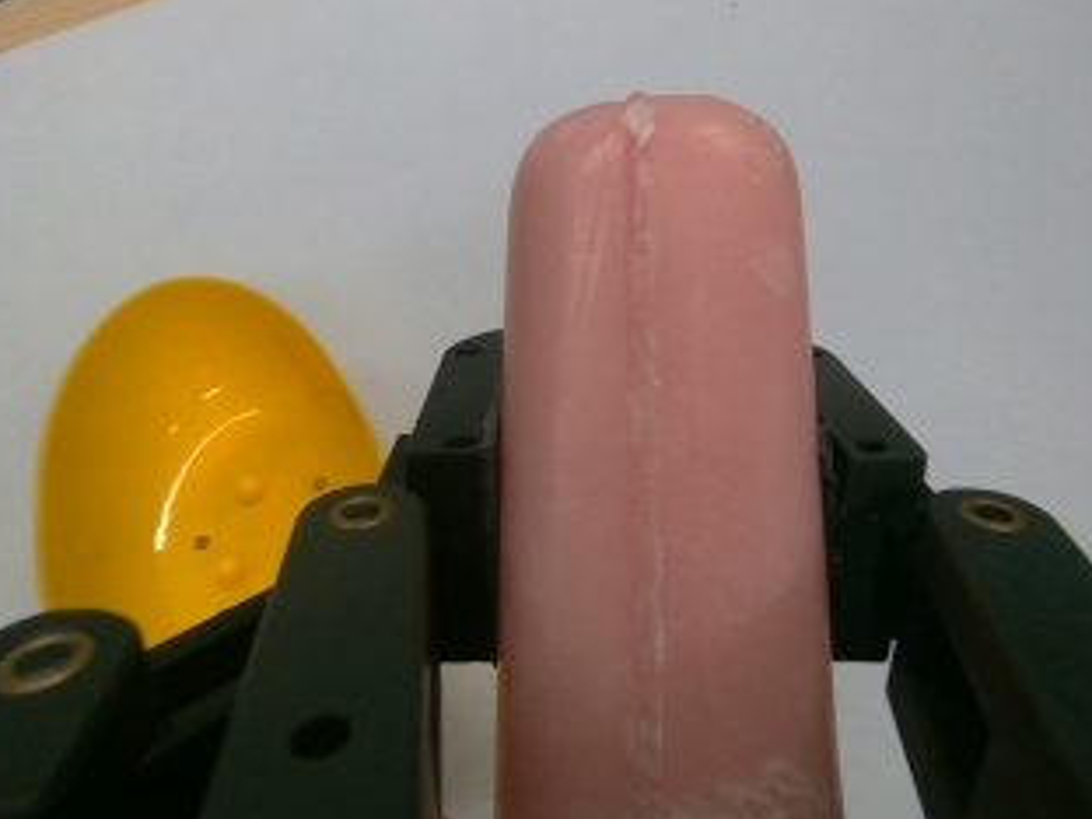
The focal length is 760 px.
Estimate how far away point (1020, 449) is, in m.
0.231
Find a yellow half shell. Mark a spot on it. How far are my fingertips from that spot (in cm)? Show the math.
Where the fingertips would meet: at (618, 380), depth ≈ 10.8 cm
Yellow half shell: at (190, 456), depth ≈ 19.2 cm
Forward = object depth - fingertip depth = 19.2 - 10.8 = 8.4 cm
Right of the fingertips ≈ -10.5 cm
Down from the fingertips ≈ 1.6 cm
Distance = √(forward² + right² + down²) = √(8.4² + (-10.5)² + 1.6²) = 13.5 cm
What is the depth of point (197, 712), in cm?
6.6
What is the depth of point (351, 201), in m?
0.267
